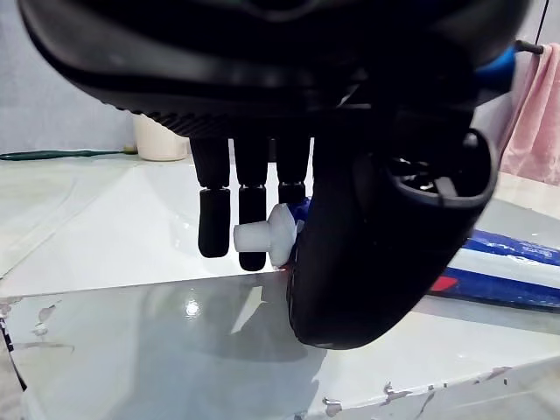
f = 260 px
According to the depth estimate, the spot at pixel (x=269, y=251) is 4.7in from the camera.
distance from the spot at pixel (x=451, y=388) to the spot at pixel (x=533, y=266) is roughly 3.2in
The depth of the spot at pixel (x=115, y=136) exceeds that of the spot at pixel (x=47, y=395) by 14.8in.
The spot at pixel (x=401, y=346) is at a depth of 4.0in.
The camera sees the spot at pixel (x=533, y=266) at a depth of 5.0in.
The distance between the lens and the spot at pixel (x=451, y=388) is 3.6in.
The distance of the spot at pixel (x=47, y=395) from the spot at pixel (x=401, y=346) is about 4.7in.
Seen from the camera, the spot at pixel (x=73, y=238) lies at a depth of 6.9in.
